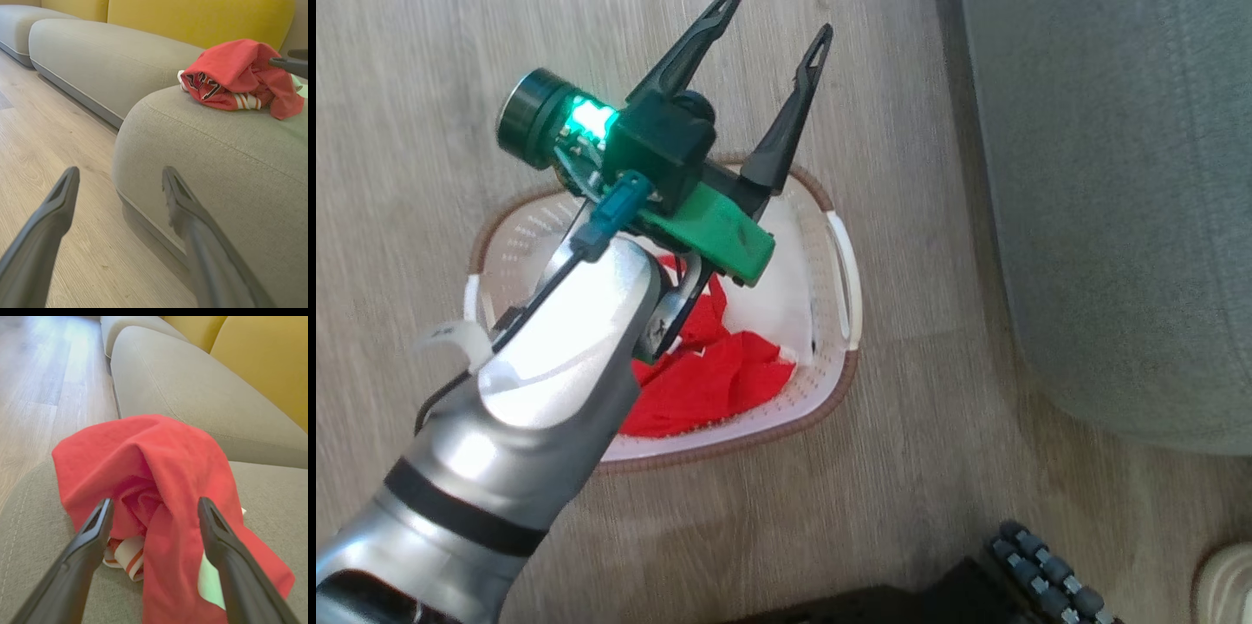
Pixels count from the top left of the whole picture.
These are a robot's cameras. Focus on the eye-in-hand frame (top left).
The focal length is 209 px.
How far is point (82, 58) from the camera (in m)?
0.929
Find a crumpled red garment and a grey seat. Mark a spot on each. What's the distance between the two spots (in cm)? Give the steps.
Crumpled red garment: pixel (239, 72), depth ≈ 31.2 cm
Grey seat: pixel (259, 171), depth ≈ 27.4 cm
Offset in the image plane ≈ 14.5 cm
Depth offset = 31.2 - 27.4 = 3.8 cm
Distance = sqrt(offset in the image plane^2 + depth offset^2) = sqrt(14.5^2 + 3.8^2) = 15.0 cm
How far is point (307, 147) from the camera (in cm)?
27.8
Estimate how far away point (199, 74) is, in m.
0.358
